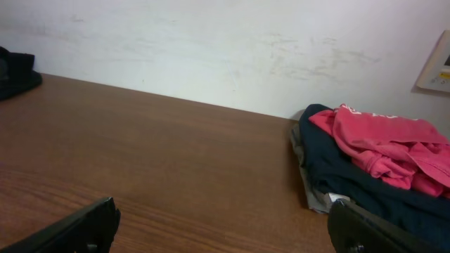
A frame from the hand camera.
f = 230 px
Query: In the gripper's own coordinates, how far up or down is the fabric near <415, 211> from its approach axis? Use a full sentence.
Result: The TCP, moving up or down in the tool frame to center on the fabric near <415, 211>, needs to go 5.8 inches down.
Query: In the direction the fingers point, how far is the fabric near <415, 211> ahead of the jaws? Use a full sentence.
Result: To be level with the fabric near <415, 211>, the gripper must still advance 5.8 inches.
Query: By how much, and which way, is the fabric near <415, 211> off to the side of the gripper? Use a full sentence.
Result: I need to move sideways to line up with the fabric near <415, 211>, and the move is 9.7 inches right.
